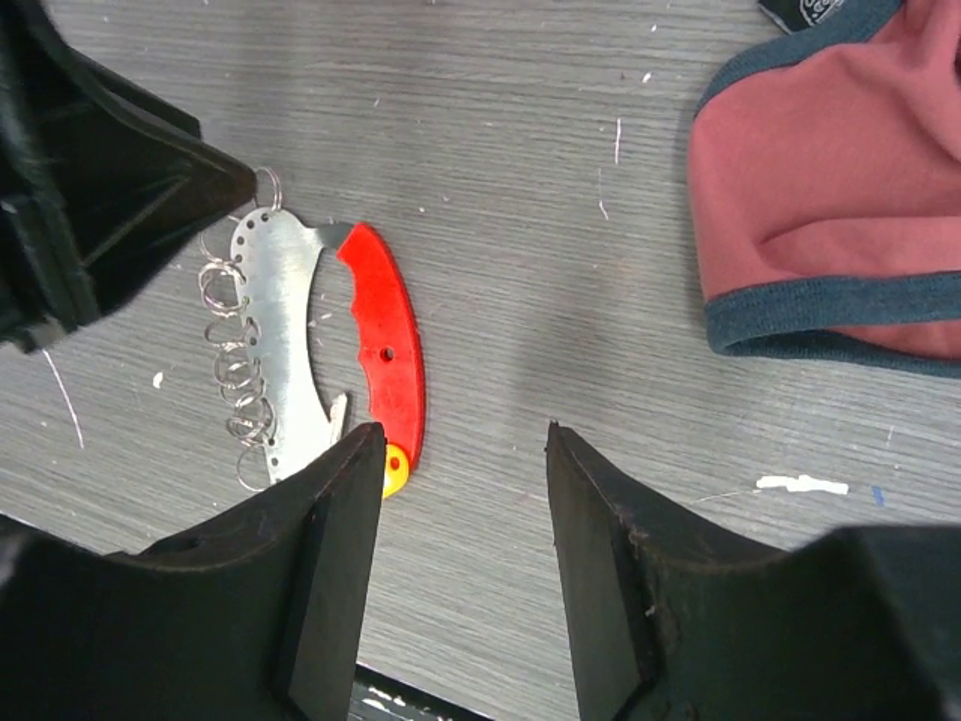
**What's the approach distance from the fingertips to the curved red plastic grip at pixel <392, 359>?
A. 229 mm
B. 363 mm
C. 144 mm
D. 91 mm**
D. 91 mm

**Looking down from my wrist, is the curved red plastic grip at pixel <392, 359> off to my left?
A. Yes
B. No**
A. Yes

